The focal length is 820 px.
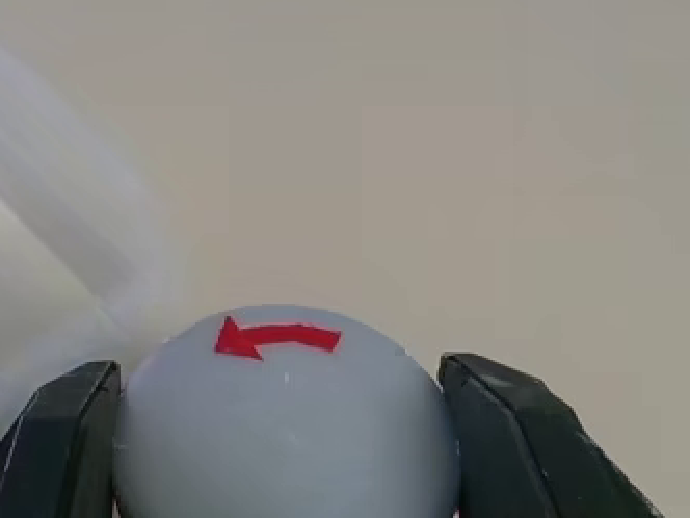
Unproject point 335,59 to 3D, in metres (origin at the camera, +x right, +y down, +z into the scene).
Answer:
(-0.005, -0.073, 0.313)

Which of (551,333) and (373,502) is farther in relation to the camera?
(551,333)

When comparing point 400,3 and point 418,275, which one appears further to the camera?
point 400,3

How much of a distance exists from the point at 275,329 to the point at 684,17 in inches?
12.09

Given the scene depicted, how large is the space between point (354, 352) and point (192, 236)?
0.122m

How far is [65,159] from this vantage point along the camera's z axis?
0.246 metres

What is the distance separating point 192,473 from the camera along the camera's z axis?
0.346ft

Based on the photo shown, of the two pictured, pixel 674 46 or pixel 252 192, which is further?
pixel 674 46

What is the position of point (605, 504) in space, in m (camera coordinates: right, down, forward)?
(0.027, 0.026, 0.089)

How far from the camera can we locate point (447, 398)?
0.124m

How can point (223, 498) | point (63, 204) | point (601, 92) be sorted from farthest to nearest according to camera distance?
point (601, 92) > point (63, 204) > point (223, 498)

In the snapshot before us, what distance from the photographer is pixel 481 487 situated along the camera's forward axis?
10.8cm

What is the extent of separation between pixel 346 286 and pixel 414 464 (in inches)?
5.07

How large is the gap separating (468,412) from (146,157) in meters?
0.166

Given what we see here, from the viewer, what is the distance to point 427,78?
31.3cm

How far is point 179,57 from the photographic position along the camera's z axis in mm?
297

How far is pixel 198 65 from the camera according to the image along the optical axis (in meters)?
0.296

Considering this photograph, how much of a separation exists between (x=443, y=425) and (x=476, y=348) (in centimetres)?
11.6

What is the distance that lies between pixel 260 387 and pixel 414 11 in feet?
0.848

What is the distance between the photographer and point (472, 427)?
4.44 inches

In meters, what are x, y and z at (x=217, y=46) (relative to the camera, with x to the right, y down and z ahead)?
(-0.048, -0.078, 0.306)

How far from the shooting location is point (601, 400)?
0.744 feet

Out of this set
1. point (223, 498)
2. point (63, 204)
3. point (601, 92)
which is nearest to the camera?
point (223, 498)
